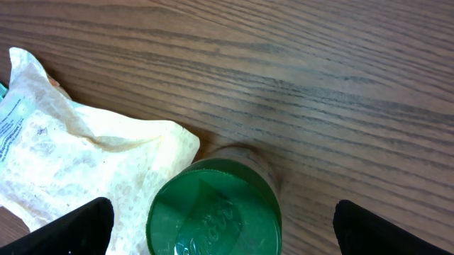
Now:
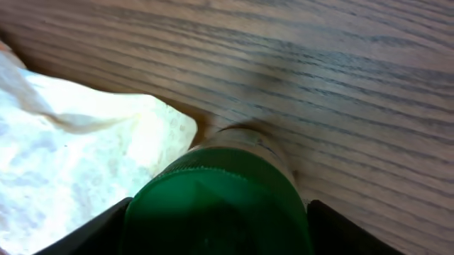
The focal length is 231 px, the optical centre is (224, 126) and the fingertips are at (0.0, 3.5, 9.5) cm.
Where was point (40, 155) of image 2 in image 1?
[81, 170]
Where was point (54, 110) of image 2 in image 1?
[94, 134]
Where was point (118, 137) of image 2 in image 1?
[145, 154]
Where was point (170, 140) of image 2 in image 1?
[182, 155]
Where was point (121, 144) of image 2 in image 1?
[147, 160]
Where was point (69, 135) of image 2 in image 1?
[107, 153]
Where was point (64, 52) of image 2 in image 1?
[102, 86]
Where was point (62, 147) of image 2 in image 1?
[101, 163]
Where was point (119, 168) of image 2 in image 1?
[144, 181]
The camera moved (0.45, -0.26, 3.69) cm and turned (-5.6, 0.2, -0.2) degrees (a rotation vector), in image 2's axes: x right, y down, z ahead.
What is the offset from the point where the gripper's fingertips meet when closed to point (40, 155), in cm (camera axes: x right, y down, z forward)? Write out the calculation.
In image 1: (81, 170)
Lens distortion: small
Without the rotation = (81, 170) rotated by (5.6, -0.2, 0.2) degrees = (82, 147)
Shift in x = 82 - 40 = 42 px
Pixels from centre = 82 - 224 = -142 px
Depth = (focal length * move right - pixels from centre * move ahead) / shift = (231 * 0.45 - (-142) * 3.69) / 42 = (103.95 - (-523.98)) / 42 = 627.93 / 42 = 15.0 cm
Right of the camera ~ -12.1 cm
Down from the camera ~ 1.9 cm
From the fingertips = (right, down, depth) - fingertips = (-12.1, 1.9, 15.0) - (0.0, 3.5, 9.5) = (-12.1, -1.6, 5.5) cm
Between the fingers? no
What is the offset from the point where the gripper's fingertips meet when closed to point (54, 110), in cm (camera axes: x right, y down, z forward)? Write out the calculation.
In image 1: (94, 134)
Lens distortion: small
Without the rotation = (94, 134) rotated by (5.6, -0.2, 0.2) degrees = (93, 111)
Shift in x = 93 - 54 = 39 px
Pixels from centre = 93 - 224 = -131 px
Depth = (focal length * move right - pixels from centre * move ahead) / shift = (231 * 0.45 - (-131) * 3.69) / 39 = (103.95 - (-483.39)) / 39 = 587.34 / 39 = 15.1 cm
Right of the camera ~ -11.3 cm
Down from the camera ~ -1.0 cm
From the fingertips = (right, down, depth) - fingertips = (-11.3, -1.0, 15.1) - (0.0, 3.5, 9.5) = (-11.3, -4.5, 5.6) cm
Between the fingers? no
